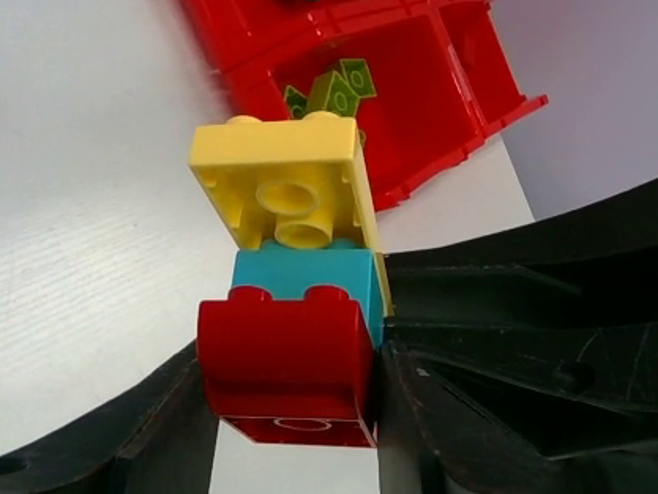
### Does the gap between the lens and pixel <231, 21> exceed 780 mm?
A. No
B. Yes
A

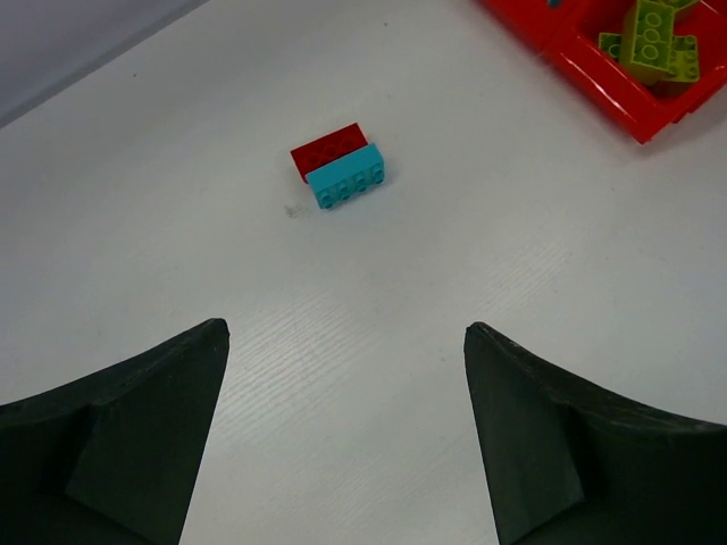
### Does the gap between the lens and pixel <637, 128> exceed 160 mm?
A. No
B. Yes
B

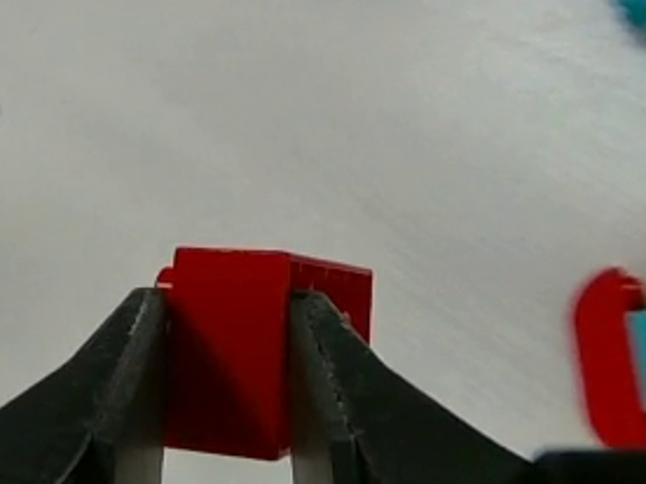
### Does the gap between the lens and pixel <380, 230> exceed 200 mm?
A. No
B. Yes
B

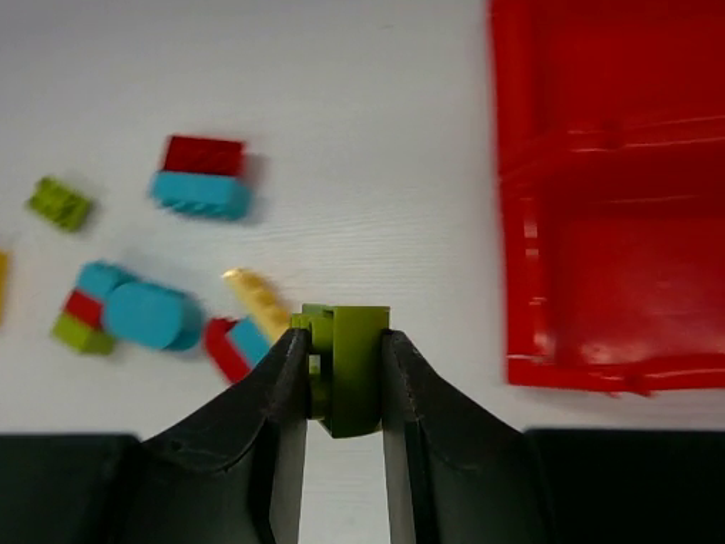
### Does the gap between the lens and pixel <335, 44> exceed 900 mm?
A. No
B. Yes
A

